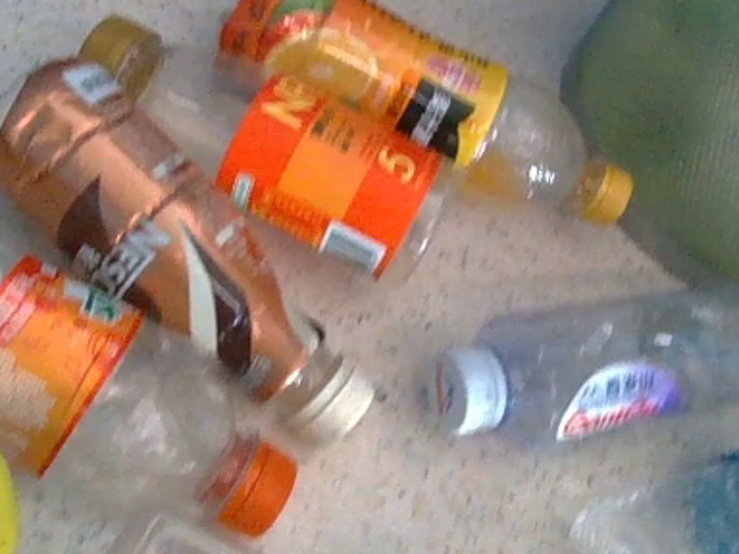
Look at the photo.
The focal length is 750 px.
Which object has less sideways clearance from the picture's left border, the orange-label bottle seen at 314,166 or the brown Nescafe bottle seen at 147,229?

The brown Nescafe bottle

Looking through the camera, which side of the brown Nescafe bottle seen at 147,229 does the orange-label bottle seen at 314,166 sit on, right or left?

Right

